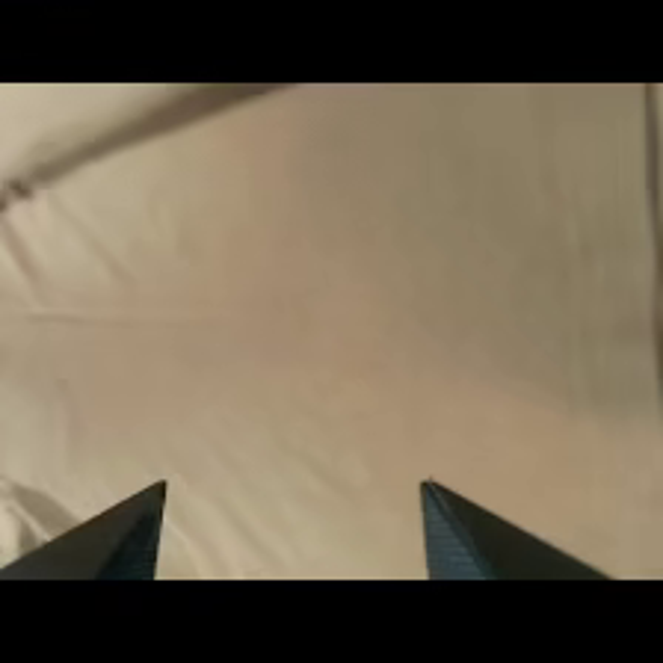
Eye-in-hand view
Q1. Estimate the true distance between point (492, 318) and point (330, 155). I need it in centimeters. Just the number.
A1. 7.6

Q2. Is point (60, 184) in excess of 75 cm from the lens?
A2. No

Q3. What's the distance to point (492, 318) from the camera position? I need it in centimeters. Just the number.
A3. 20.1

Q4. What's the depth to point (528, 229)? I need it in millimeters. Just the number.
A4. 184

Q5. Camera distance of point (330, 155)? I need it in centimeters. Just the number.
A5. 22.3

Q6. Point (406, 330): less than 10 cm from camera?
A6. No

